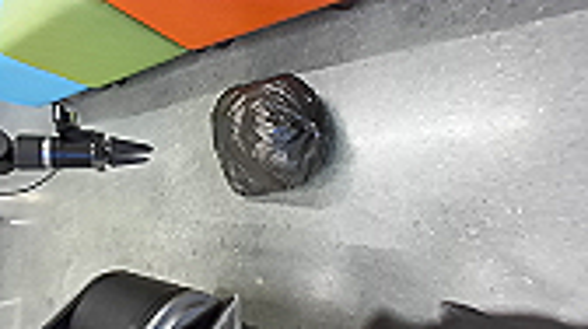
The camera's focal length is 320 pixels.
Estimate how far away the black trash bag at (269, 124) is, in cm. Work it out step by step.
Real span ≈ 24.8 cm
Endpoints: (258, 81), (285, 186)
Span in the image = sqrt((285 - 258)^2 + (186 - 81)^2) = 108 px
Distance from the camera = focal length * real span / span in the image = 320 * 24.8 / 108 = 73.5 cm
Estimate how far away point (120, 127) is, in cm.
136.0
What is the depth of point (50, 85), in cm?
135.3
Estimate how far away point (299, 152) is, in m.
0.689
